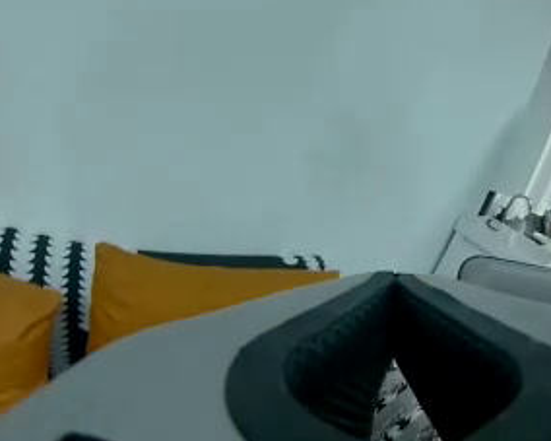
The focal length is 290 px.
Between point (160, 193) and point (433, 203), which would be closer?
point (160, 193)

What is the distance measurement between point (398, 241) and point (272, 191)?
63.7 cm

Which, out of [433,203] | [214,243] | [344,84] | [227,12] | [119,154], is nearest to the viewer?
[227,12]

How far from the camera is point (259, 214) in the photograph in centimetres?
76.0

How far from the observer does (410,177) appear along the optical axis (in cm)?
94.4

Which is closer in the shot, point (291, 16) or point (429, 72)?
point (291, 16)

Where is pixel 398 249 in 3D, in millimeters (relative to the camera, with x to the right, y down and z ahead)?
(483, 136, 1148)

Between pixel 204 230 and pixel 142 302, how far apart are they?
0.229 metres

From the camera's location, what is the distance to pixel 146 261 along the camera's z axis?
1.848 ft

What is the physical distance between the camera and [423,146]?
0.891m

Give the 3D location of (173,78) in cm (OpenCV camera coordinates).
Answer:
(-19.8, -24.0, 51.3)

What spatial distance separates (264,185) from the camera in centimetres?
71.9

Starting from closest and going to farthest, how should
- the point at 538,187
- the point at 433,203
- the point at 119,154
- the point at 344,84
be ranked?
the point at 119,154
the point at 344,84
the point at 433,203
the point at 538,187

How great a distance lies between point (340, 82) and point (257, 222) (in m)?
0.399

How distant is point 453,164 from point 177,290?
104.9 cm

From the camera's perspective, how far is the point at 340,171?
79.1 centimetres

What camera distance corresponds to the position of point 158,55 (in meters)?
0.480

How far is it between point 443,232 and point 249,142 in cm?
108.8

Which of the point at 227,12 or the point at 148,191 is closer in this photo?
the point at 227,12

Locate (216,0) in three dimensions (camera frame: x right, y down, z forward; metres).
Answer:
(-0.134, -0.371, 0.450)

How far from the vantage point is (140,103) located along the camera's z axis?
0.519 m

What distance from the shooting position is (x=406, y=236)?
1.124 metres

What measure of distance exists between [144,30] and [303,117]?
372 millimetres
